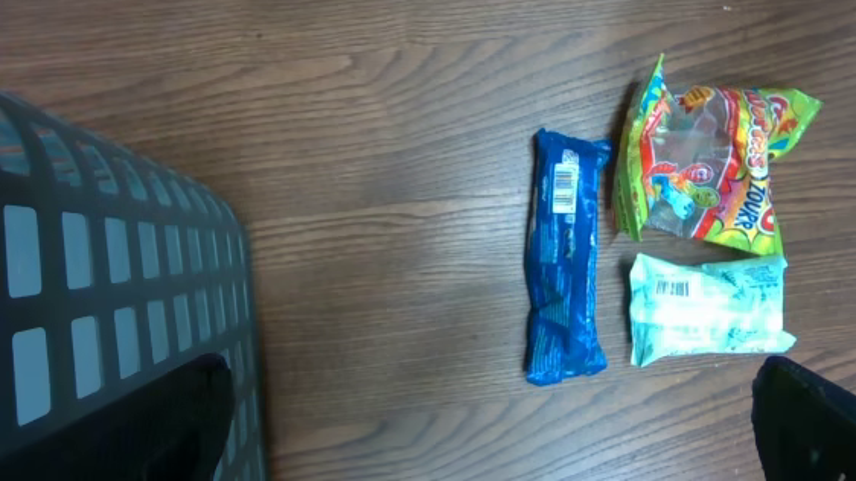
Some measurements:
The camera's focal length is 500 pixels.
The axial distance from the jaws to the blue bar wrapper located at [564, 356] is 0.201 meters.
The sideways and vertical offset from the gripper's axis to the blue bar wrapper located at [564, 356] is 0.056 meters right and 0.180 meters down.
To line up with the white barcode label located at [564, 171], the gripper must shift right.
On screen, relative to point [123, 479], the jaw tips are higher.
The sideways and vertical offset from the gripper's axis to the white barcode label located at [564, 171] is 0.057 meters right and 0.063 meters down.
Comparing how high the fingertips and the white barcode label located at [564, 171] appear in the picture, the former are lower.
